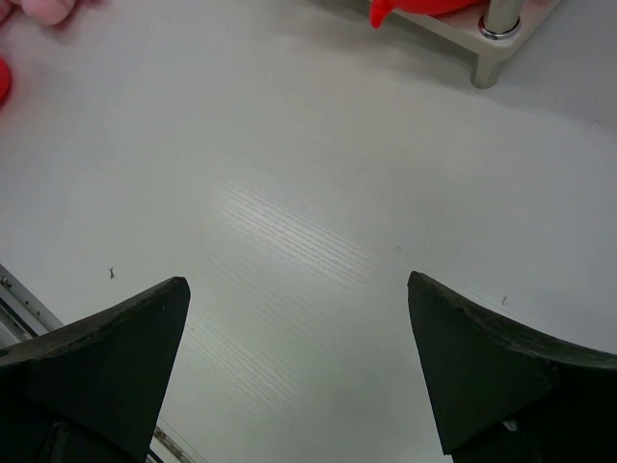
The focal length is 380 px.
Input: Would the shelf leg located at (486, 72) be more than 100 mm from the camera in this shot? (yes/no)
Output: yes
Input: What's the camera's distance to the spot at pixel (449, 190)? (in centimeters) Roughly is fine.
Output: roughly 33 cm
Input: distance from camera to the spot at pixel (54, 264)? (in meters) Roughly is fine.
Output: roughly 0.42 m
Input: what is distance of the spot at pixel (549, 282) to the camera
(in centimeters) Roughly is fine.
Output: roughly 29 cm
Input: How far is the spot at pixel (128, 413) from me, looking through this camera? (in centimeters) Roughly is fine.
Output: roughly 10 cm
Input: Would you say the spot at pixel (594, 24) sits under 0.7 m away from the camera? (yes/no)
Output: yes
